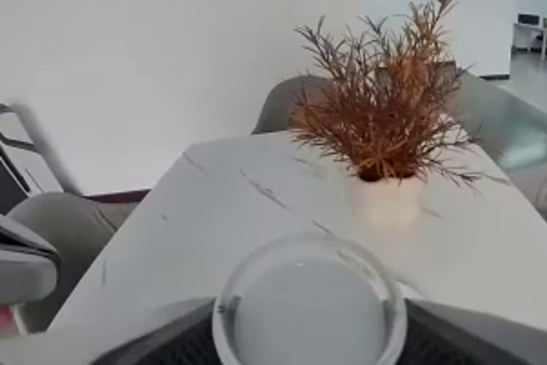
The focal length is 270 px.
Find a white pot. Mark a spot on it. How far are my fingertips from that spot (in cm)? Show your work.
Where the fingertips would meet: at (286, 302), depth ≈ 10.7 cm
White pot: at (384, 200), depth ≈ 33.4 cm
Ahead = object depth - fingertip depth = 33.4 - 10.7 = 22.7 cm
Right of the fingertips ≈ 10.8 cm
Down from the fingertips ≈ -1.9 cm
Straight-line distance = √(ahead² + right² + down²) = √(22.7² + 10.8² + (-1.9)²) = 25.2 cm
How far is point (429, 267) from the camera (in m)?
0.295
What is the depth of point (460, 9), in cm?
329.9
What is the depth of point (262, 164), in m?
0.571
